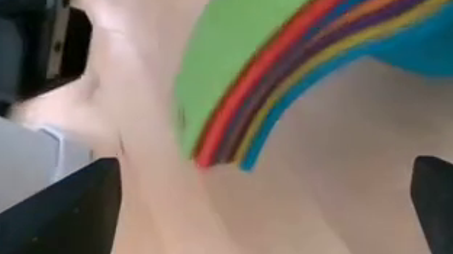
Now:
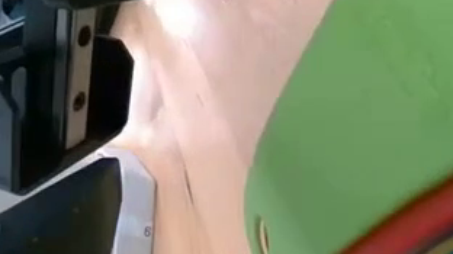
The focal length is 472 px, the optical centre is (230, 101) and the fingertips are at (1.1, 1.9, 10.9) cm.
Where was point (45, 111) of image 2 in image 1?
[34, 52]
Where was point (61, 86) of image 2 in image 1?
[47, 34]
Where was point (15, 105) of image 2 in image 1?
[26, 41]
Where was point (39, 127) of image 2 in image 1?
[30, 62]
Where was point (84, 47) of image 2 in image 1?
[65, 9]
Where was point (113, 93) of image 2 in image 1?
[78, 48]
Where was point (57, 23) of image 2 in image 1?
out of view
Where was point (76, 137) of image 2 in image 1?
[53, 71]
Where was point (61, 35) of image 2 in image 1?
out of view
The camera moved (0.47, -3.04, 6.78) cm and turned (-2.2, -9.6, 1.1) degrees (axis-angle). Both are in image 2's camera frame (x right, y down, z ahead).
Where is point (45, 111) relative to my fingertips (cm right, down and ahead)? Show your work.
Same point in image 1: (34, 52)
Lens distortion: small
With the camera's turn undone = (34, 52) rotated by (2.2, 9.6, -1.1) degrees = (120, 39)
Disparity in x = 120 - 45 = 75 px
Pixels from centre = 120 - 230 = -110 px
Depth = (focal length × move right - pixels from centre × move ahead) / disparity = (472 × 0.47 - (-110) × 6.78) / 75 = (221.84 - (-745.8)) / 75 = 967.64 / 75 = 12.9 cm
Right of the camera = (x - centre x) × depth / focal length = (45 - 230) × 12.9 / 472 = -5.1 cm
Down from the camera = (y - centre y) × depth / focal length = (111 - 101) × 12.9 / 472 = 0.3 cm
Offset = (right, down, depth) - fingertips = (-5.1, 0.3, 12.9) - (1.1, 1.9, 10.9) = (-6.2, -1.6, 2.0) cm
Would the fingertips close on that exact spot? no
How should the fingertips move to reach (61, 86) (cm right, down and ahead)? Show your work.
Same point in image 1: (47, 34)
Lens distortion: small
With the camera's turn undone = (47, 34) rotated by (2.2, 9.6, -1.1) degrees = (131, 22)
Disparity in x = 131 - 61 = 70 px
Pixels from centre = 131 - 230 = -99 px
Depth = (focal length × move right - pixels from centre × move ahead) / disparity = (472 × 0.47 - (-99) × 6.78) / 70 = (221.84 - (-671.22)) / 70 = 893.06 / 70 = 12.8 cm
Right of the camera = (x - centre x) × depth / focal length = (61 - 230) × 12.8 / 472 = -4.6 cm
Down from the camera = (y - centre y) × depth / focal length = (86 - 101) × 12.8 / 472 = -0.4 cm
Offset = (right, down, depth) - fingertips = (-4.6, -0.4, 12.8) - (1.1, 1.9, 10.9) = (-5.7, -2.3, 1.9) cm
Would the fingertips close on that exact spot? no
